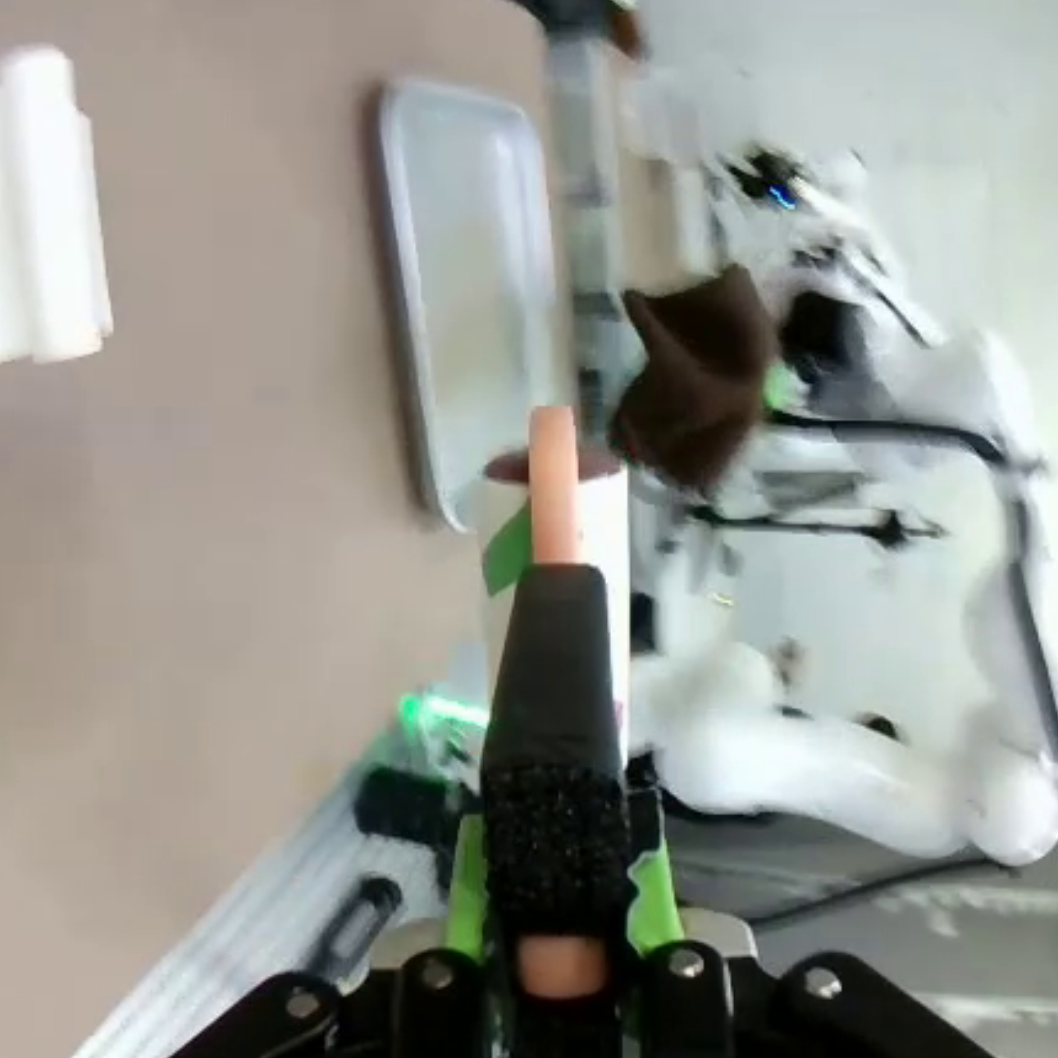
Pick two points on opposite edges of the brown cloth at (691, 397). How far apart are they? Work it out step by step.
Physical span ≈ 13.7 cm
Endpoints: (682, 487), (704, 281)
Apparent span = √((704 - 682)² + (487 - 281)²) = 207 px
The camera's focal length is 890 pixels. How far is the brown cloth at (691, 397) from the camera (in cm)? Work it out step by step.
Depth = focal length · physical span / apparent span = 890 · 13.7 / 207 = 58.9 cm
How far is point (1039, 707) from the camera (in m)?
0.714
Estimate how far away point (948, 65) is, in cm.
281.2
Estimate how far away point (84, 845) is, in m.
0.401
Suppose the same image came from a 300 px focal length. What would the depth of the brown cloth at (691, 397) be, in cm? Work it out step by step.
Depth = focal length · physical span / apparent span = 300 · 13.7 / 207 = 19.9 cm
